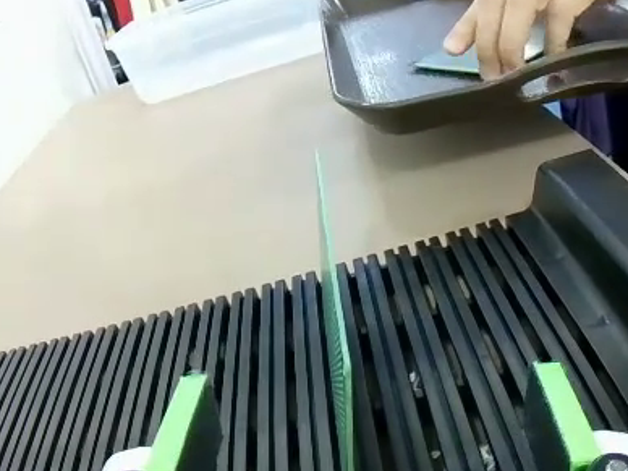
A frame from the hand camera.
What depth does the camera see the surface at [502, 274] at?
24.8 cm
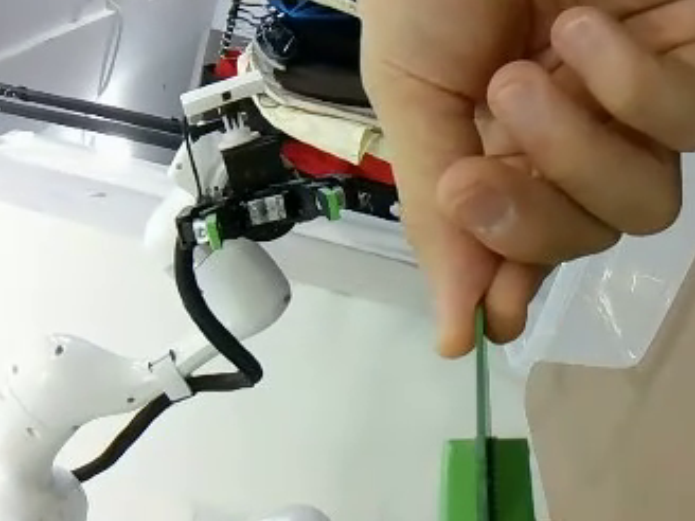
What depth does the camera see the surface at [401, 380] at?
193.5 cm
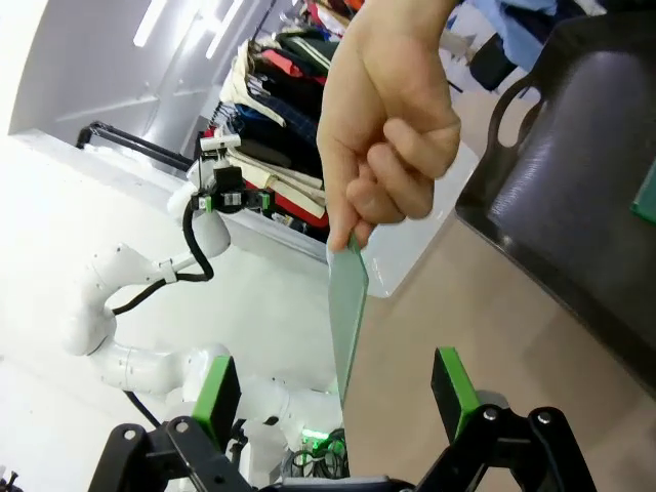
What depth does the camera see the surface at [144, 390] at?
74.8 cm
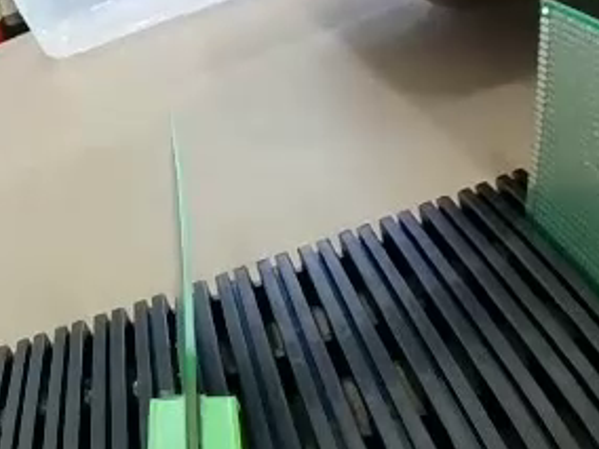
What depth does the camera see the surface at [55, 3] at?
68.0 cm
